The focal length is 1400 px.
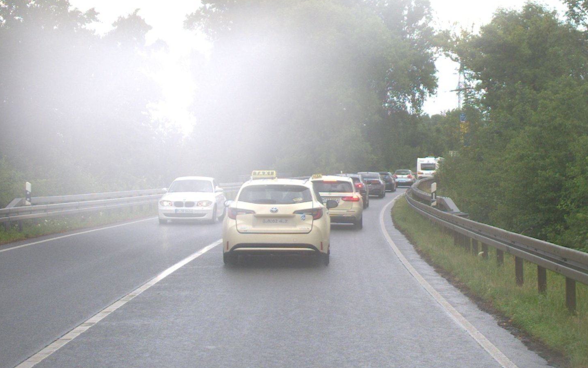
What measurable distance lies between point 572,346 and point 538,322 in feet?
5.56

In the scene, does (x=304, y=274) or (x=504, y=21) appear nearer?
(x=304, y=274)

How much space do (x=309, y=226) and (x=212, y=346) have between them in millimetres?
9810

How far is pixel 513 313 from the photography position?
592 inches

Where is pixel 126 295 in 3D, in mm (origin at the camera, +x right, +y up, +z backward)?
(-2094, -1383, -17509)

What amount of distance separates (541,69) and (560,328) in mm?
37239

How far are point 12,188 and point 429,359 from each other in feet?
94.3

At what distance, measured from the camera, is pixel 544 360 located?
11638 mm

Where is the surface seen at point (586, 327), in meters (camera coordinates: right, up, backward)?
(2.75, -1.33, -13.11)

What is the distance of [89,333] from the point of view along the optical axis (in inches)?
528

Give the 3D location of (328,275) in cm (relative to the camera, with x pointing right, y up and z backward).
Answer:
(52, -137, -2107)

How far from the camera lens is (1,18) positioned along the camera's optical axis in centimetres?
4777

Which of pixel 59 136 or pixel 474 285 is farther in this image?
pixel 59 136

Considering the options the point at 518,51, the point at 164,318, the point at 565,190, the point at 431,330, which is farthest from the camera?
the point at 518,51

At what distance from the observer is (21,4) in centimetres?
4828

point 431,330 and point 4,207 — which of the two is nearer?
point 431,330

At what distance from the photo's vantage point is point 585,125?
963 inches

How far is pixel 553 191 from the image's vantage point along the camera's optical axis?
2520 centimetres

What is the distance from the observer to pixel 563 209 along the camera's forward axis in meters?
25.1

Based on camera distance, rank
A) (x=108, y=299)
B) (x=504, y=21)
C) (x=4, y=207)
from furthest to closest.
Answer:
(x=504, y=21), (x=4, y=207), (x=108, y=299)

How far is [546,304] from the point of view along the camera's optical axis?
51.6 feet

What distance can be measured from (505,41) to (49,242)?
71.9 ft

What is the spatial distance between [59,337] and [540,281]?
26.9ft
